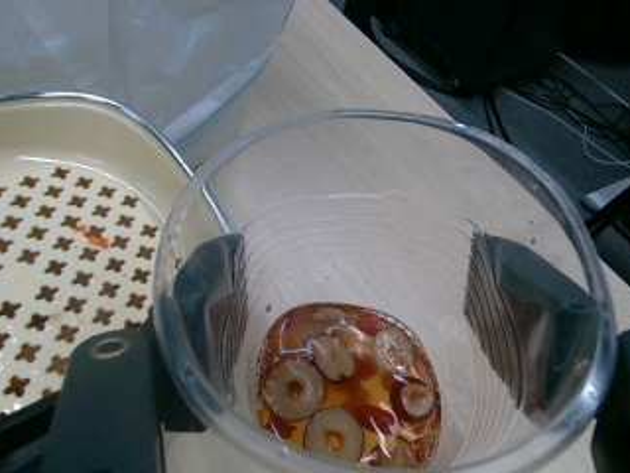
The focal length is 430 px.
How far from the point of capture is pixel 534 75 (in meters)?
1.985

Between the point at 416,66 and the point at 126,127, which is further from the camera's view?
the point at 416,66

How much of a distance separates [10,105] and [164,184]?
0.068 metres

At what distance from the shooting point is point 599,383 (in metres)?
0.066

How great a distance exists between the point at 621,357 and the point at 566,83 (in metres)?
2.442

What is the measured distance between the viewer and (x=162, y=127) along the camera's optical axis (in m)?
0.250

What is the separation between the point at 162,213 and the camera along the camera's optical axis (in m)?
0.190

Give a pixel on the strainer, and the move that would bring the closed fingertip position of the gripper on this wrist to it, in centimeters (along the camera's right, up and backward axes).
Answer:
(89, 235), offset (-10.3, 0.9, -6.5)

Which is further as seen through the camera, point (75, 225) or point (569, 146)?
point (569, 146)

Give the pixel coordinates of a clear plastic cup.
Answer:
(377, 215)

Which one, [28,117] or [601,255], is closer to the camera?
[28,117]

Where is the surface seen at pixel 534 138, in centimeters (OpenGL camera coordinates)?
(88.4, 39.3, -170.5)

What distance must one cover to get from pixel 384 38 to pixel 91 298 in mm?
1904

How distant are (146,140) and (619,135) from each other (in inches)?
88.51

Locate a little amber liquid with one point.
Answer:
(347, 385)

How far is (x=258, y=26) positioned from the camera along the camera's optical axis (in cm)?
24.4

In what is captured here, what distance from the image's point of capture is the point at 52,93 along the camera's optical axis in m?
0.182

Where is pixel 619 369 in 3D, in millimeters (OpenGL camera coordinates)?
(48, -21, -66)

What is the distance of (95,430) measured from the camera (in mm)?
53

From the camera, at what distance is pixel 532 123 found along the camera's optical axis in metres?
1.766
